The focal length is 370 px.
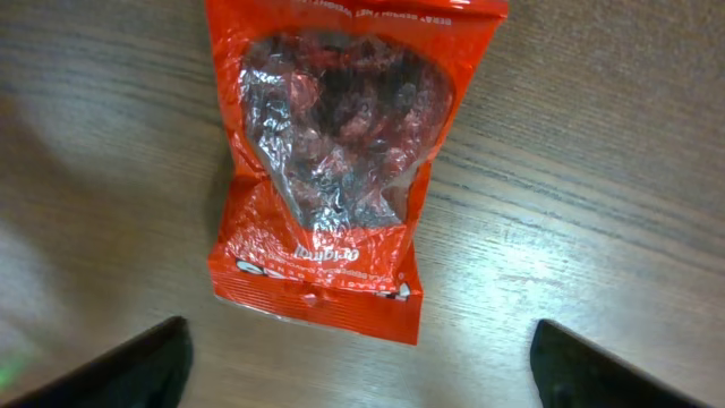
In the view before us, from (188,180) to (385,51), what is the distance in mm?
125

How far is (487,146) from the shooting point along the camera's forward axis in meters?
0.175

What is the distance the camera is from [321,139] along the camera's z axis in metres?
0.140

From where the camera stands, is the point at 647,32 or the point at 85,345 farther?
the point at 85,345

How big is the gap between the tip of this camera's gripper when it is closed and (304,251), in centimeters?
7.5

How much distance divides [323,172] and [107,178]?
0.132 m

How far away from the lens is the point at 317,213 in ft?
0.504

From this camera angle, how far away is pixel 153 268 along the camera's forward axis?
0.734 feet

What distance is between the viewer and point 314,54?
0.131m

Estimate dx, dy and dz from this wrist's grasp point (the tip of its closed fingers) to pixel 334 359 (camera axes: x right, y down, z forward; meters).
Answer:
(-0.017, 0.073, 0.158)

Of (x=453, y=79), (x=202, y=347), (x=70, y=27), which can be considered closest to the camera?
(x=453, y=79)

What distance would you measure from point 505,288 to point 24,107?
272 millimetres

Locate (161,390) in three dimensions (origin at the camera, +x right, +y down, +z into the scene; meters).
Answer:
(-0.044, 0.042, 0.082)

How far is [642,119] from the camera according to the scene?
0.166 metres

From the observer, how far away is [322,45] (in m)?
0.130

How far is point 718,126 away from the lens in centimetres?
16.5

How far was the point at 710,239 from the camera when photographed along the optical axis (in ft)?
0.631

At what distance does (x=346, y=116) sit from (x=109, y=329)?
0.237 metres

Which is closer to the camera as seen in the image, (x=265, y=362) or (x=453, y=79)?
(x=453, y=79)

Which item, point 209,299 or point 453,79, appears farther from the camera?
point 209,299

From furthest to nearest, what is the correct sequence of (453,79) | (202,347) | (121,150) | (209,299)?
1. (202,347)
2. (209,299)
3. (121,150)
4. (453,79)

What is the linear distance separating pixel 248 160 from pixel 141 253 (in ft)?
0.367

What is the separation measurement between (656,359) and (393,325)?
0.188 meters

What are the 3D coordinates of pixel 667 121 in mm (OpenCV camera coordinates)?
(140, -37, 165)

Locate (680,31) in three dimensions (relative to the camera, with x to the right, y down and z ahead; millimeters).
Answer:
(131, -70, 149)

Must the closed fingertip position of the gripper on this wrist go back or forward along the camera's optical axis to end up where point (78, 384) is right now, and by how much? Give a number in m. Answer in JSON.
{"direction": "back", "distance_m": 0.035}

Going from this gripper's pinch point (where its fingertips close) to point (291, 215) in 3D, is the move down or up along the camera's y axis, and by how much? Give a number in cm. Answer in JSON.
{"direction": "up", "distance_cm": 2.9}
